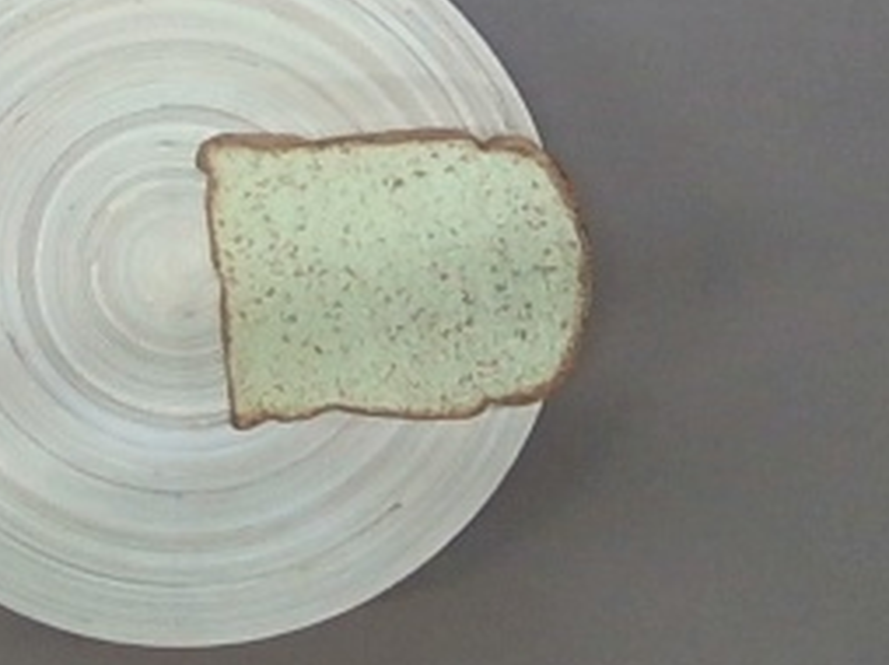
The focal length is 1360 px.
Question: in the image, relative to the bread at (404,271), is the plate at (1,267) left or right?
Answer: left

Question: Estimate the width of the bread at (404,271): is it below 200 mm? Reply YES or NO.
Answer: YES

